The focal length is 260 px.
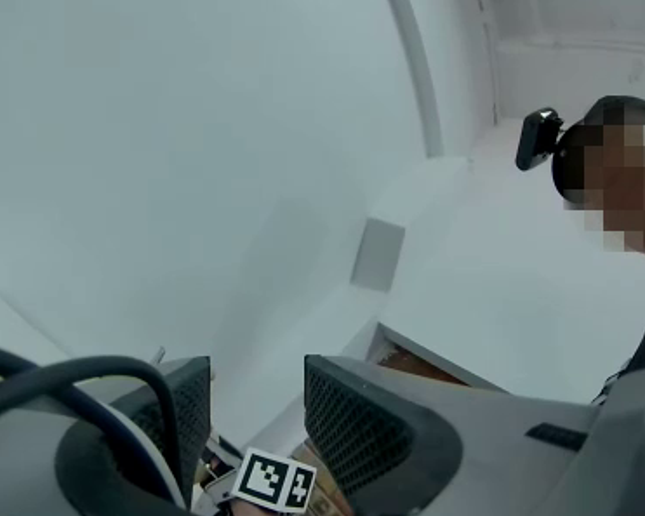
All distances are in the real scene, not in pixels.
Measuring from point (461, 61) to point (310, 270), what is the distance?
1.205 m

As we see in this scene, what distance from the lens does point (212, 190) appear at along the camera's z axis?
19.48 inches

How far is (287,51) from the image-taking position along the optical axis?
1.662 feet

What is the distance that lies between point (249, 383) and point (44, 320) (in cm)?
55.4

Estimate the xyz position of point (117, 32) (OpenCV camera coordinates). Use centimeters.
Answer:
(-33.2, -39.2, 26.2)

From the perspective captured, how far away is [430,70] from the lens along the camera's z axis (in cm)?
83.6

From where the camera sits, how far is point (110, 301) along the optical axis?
40.9 cm

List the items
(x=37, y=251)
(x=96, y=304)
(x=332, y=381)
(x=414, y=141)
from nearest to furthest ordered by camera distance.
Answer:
(x=332, y=381), (x=37, y=251), (x=96, y=304), (x=414, y=141)

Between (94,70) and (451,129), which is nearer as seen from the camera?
(94,70)

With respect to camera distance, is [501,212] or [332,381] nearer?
[332,381]

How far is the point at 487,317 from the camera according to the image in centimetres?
74.2

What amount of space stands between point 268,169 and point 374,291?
51.5cm

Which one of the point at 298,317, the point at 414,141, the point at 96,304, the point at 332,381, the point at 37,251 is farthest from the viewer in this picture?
the point at 414,141

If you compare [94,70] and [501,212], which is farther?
[501,212]

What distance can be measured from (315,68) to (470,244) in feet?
2.585

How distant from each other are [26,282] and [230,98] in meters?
0.542

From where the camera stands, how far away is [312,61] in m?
0.561

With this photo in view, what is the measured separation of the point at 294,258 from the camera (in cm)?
71.4

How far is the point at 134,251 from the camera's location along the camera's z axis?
41.8cm

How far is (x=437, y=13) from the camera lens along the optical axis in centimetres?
80.2

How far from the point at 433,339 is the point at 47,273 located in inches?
36.73

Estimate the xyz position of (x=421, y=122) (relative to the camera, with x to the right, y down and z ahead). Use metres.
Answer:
(0.420, -0.531, 0.987)

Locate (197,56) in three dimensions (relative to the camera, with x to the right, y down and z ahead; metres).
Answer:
(-0.223, -0.390, 0.378)
